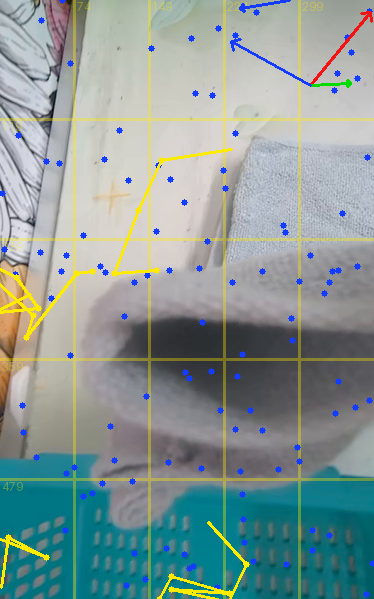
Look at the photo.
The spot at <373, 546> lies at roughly 23.0 cm from the camera.
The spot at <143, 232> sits 33.0 cm from the camera.
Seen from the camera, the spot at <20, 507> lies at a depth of 23.6 cm.
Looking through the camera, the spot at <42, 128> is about 39.5 cm away.
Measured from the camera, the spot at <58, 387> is 31.3 cm away.
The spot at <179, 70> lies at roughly 36.4 cm from the camera.
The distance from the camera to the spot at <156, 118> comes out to 35.6 cm.
